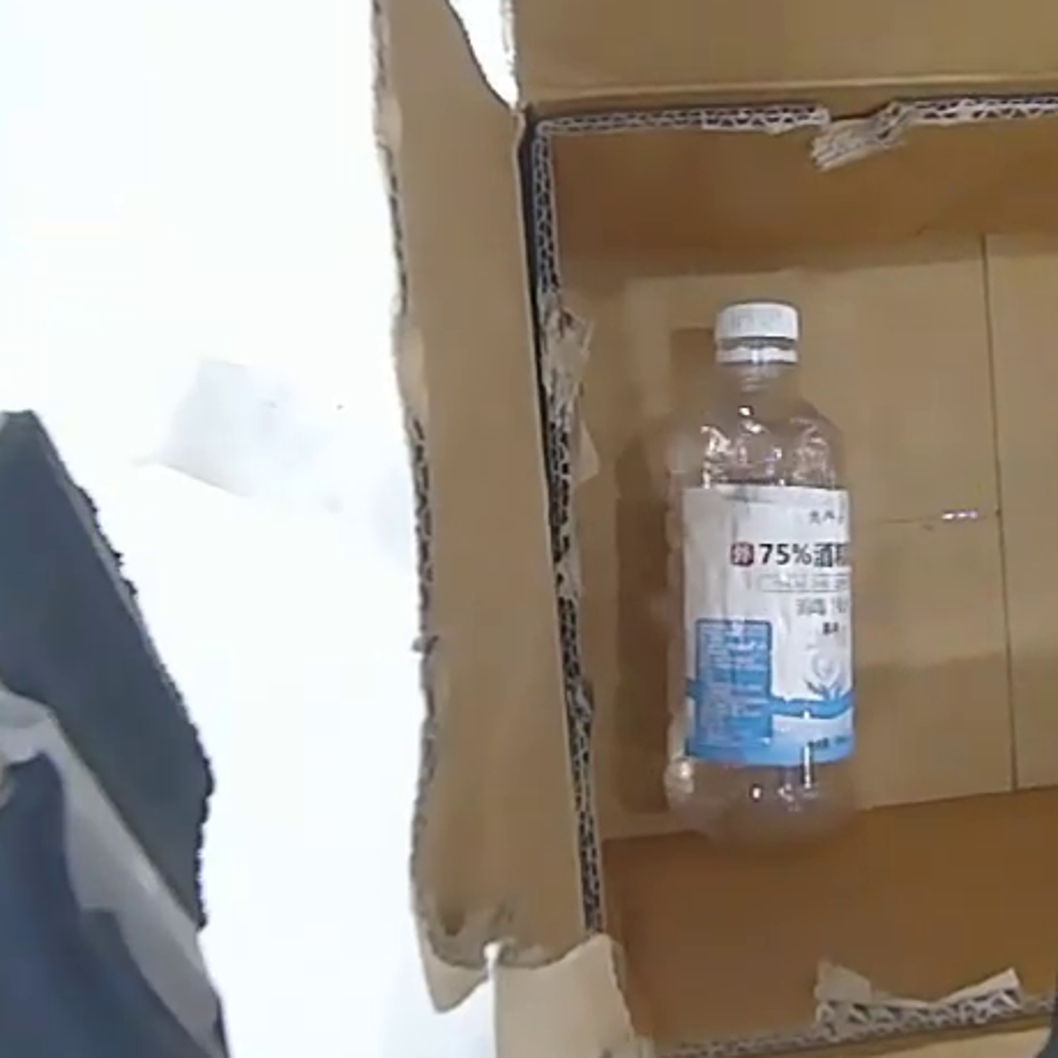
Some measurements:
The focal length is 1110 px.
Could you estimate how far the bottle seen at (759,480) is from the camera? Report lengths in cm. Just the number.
37.4

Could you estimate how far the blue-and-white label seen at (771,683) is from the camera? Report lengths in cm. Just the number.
36.6

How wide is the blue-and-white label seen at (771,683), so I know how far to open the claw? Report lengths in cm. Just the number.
5.5

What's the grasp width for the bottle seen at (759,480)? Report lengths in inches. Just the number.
2.3

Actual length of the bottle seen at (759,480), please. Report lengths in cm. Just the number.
18.6

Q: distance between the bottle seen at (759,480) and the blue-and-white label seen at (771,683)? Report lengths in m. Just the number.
0.068

